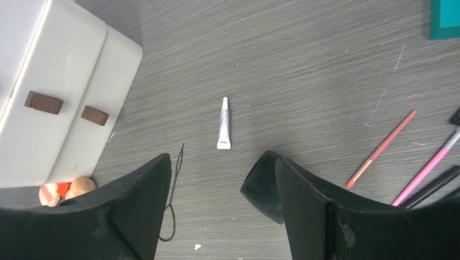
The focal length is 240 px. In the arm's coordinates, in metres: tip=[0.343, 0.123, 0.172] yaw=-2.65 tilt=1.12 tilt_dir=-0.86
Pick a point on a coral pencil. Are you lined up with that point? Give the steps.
Coral pencil: at (382, 149)
Going straight down, the gripper lands at: (277, 170)
Offset right in the image ≈ 0.113 m
Offset up in the image ≈ 0.019 m
Image right, in the arm's axes = (cos(yaw), sin(yaw)) = (cos(-2.65), sin(-2.65)) = (-0.882, -0.472)
Image up, in the arm's axes = (-sin(yaw), cos(yaw)) = (0.472, -0.882)
Move = offset right × image right + offset up × image up = 0.113 × (-0.882, -0.472) + 0.019 × (0.472, -0.882) = (-0.091, -0.070) m
Goal = tip + move = (0.343, 0.123) + (-0.091, -0.070) = (0.252, 0.053) m
Length of the move = √((-0.091)² + (-0.070)²) = 0.115 m
Lined up (within 0.02 m)? 0.115 ≥ 0.02, so no
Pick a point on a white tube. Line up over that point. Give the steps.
White tube: at (223, 123)
Going straight down, the gripper lands at: (277, 170)
Offset right in the image ≈ -0.068 m
Offset up in the image ≈ 0.063 m
Image right, in the arm's axes = (cos(yaw), sin(yaw)) = (cos(-2.65), sin(-2.65)) = (-0.882, -0.472)
Image up, in the arm's axes = (-sin(yaw), cos(yaw)) = (0.472, -0.882)
Move = offset right × image right + offset up × image up = -0.068 × (-0.882, -0.472) + 0.063 × (0.472, -0.882) = (0.090, -0.023) m
Goal = tip + move = (0.343, 0.123) + (0.090, -0.023) = (0.433, 0.100) m
Length of the move = √(0.090² + (-0.023)²) = 0.093 m
Lined up before moving (within 0.02 m)? 0.093 ≥ 0.02, so no
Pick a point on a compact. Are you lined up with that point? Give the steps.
Compact: at (260, 187)
Going straight down, the gripper lands at: (277, 170)
Offset right in the image ≈ -0.017 m
Offset up in the image ≈ -0.021 m
Image right, in the arm's axes = (cos(yaw), sin(yaw)) = (cos(-2.65), sin(-2.65)) = (-0.882, -0.472)
Image up, in the arm's axes = (-sin(yaw), cos(yaw)) = (0.472, -0.882)
Move = offset right × image right + offset up × image up = -0.017 × (-0.882, -0.472) + (-0.021) × (0.472, -0.882) = (0.005, 0.027) m
Goal = tip + move = (0.343, 0.123) + (0.005, 0.027) = (0.348, 0.150) m
Length of the move = √(0.005² + 0.027²) = 0.027 m
Lined up (within 0.02 m)? 0.027 ≥ 0.02, so no
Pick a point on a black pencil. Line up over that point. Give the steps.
Black pencil: at (433, 187)
Going straight down, the gripper lands at: (277, 170)
Offset right in the image ≈ 0.151 m
Offset up in the image ≈ -0.019 m
Image right, in the arm's axes = (cos(yaw), sin(yaw)) = (cos(-2.65), sin(-2.65)) = (-0.882, -0.472)
Image up, in the arm's axes = (-sin(yaw), cos(yaw)) = (0.472, -0.882)
Move = offset right × image right + offset up × image up = 0.151 × (-0.882, -0.472) + (-0.019) × (0.472, -0.882) = (-0.142, -0.055) m
Goal = tip + move = (0.343, 0.123) + (-0.142, -0.055) = (0.201, 0.068) m
Length of the move = √((-0.142)² + (-0.055)²) = 0.152 m
Lined up before moving (within 0.02 m)? 0.152 ≥ 0.02, so no
